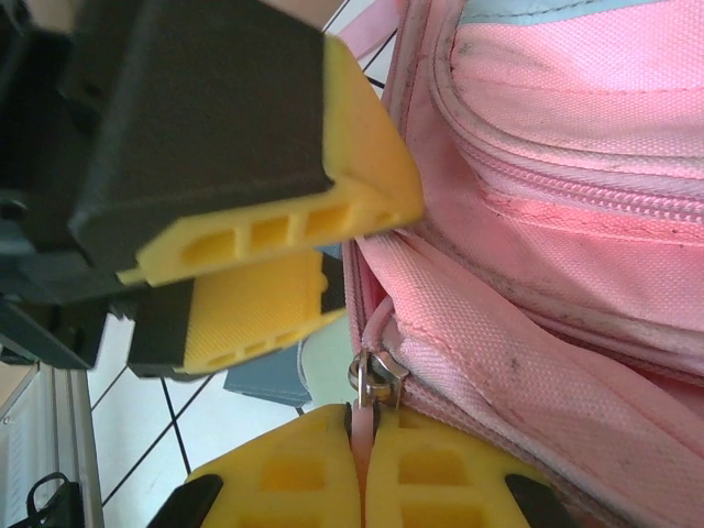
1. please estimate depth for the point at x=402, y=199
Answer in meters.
0.087
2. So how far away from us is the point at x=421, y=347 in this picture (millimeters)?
81
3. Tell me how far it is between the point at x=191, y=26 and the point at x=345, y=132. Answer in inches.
1.2
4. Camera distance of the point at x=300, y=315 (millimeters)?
143
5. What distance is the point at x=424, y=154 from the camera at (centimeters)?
14.2
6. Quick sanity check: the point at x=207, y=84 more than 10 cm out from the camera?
No.
